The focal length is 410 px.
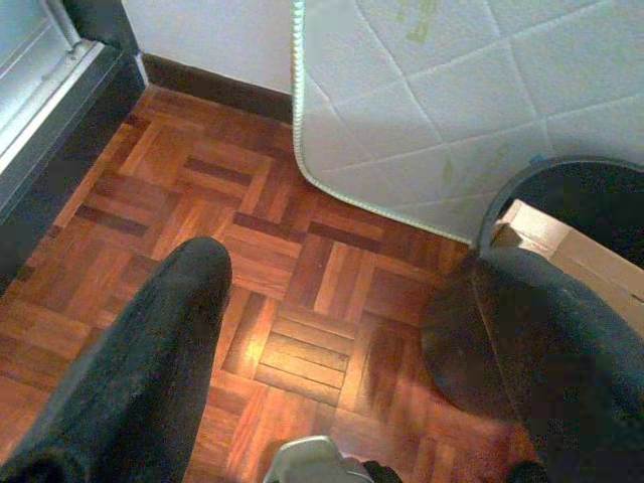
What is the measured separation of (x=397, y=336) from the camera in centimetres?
63.8

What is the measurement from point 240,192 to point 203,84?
0.228 metres

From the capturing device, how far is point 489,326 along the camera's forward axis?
97 millimetres

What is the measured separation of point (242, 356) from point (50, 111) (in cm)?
48.4

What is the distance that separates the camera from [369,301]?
2.152 feet

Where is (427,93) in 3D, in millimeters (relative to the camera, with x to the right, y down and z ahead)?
(113, -166, 458)

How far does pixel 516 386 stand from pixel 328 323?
564mm

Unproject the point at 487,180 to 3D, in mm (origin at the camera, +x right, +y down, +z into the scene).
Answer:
(216, -80, 548)

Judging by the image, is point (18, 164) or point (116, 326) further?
point (18, 164)

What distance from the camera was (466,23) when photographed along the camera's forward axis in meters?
0.379

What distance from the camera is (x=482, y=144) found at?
49.8cm

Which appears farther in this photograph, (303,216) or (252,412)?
(303,216)

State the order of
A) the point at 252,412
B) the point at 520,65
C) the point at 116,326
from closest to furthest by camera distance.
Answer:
the point at 116,326 → the point at 520,65 → the point at 252,412

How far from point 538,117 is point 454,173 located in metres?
0.136

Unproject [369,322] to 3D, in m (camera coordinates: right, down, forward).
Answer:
(0.068, 0.129, 0.643)

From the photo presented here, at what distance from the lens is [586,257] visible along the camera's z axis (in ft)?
1.570

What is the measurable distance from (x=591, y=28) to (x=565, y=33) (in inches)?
0.75

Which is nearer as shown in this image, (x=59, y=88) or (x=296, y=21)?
(x=296, y=21)

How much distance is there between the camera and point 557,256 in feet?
1.624

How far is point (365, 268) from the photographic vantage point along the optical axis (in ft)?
2.221

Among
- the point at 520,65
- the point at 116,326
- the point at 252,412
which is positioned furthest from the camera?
the point at 252,412

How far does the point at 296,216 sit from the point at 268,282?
0.412 feet

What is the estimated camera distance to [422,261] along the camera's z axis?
0.688 metres
